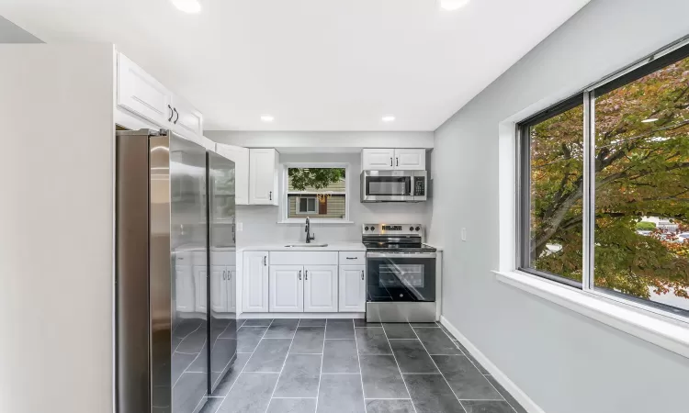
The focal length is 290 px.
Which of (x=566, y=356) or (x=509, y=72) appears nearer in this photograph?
(x=566, y=356)

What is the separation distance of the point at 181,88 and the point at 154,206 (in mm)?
1461

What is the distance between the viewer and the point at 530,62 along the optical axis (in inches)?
72.9

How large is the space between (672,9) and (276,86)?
222cm

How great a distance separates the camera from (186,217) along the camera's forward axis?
1632 mm

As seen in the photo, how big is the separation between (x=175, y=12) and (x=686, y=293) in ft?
8.66

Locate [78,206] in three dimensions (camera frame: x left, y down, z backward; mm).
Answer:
(1287, 2, -1404)

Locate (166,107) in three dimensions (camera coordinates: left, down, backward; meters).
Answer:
(1.21, -0.67, -1.97)

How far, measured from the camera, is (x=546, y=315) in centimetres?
172

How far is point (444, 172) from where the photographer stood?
340 cm

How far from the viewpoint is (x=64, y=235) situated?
4.58 feet

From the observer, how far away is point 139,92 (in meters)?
1.63

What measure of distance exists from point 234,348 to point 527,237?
2.47m

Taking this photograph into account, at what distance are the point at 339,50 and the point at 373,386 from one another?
2360mm

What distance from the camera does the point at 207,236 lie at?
190 cm

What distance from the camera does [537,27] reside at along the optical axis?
63.3 inches

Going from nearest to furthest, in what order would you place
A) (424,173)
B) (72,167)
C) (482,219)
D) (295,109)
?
(72,167) → (482,219) → (295,109) → (424,173)

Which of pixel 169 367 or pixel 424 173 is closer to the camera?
pixel 169 367

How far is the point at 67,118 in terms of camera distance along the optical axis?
140 cm

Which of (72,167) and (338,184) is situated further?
(338,184)

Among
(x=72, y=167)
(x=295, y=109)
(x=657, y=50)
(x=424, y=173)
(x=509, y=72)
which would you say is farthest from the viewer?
(x=424, y=173)

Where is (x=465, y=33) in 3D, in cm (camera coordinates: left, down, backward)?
(-69, -99, -167)

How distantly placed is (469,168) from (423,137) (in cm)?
118
